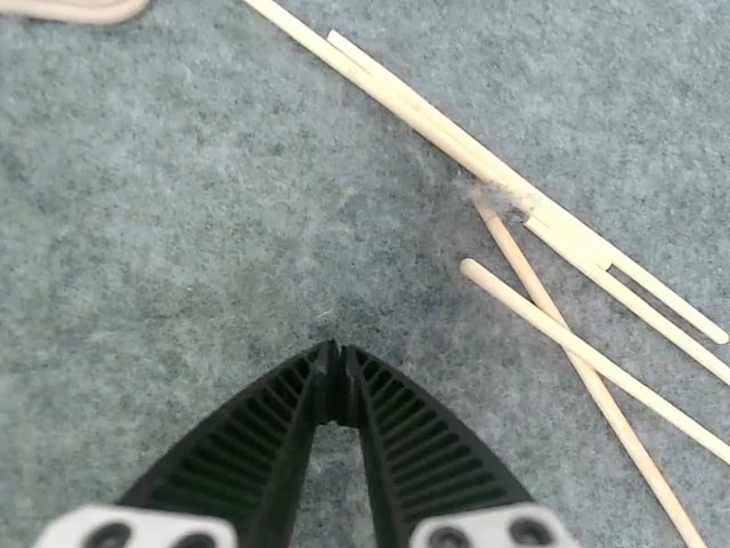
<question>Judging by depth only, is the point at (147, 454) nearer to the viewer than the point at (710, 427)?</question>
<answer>Yep</answer>
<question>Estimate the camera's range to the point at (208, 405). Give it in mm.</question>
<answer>145 mm</answer>
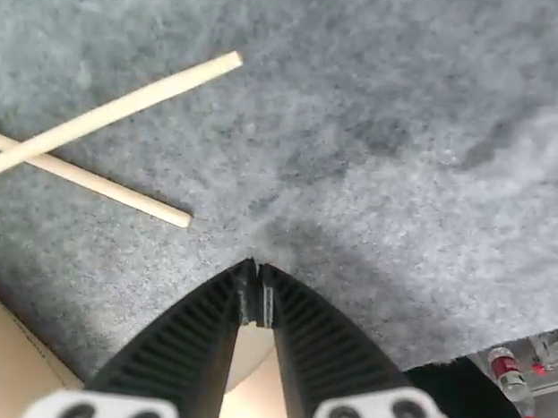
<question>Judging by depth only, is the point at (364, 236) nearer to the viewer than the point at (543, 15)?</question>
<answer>Nope</answer>
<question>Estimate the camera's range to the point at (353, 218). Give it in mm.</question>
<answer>146 mm</answer>
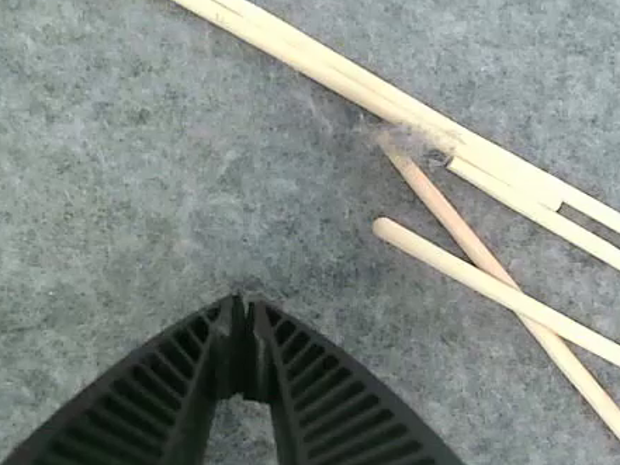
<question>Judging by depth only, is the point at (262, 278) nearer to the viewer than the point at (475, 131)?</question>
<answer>Yep</answer>
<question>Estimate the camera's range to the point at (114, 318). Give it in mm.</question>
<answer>158 mm</answer>
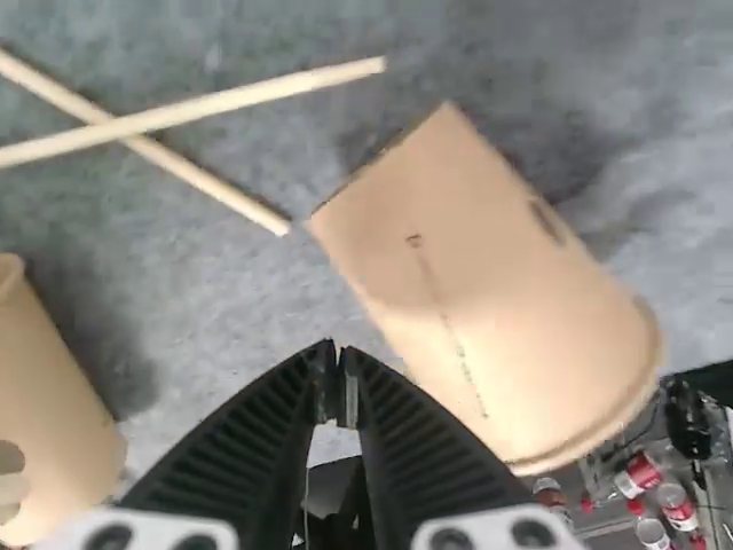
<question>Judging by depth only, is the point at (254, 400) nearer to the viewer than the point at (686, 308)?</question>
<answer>Yep</answer>
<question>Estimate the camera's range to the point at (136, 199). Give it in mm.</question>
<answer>181 mm</answer>
